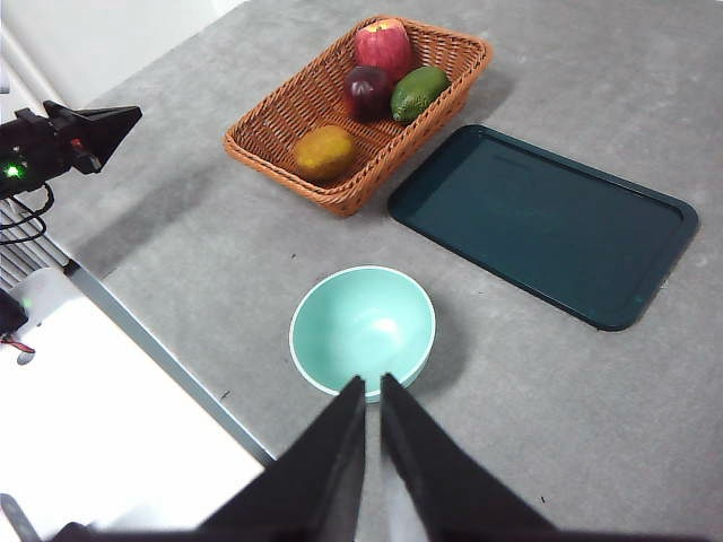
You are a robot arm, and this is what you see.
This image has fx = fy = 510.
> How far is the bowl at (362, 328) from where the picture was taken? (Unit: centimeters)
46.4
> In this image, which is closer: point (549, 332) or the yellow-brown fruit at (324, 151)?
point (549, 332)
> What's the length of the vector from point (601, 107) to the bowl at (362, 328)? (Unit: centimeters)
38.1
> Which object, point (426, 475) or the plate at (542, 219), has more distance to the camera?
plate at (542, 219)
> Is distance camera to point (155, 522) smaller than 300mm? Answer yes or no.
No
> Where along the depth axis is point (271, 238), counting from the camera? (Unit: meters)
0.556
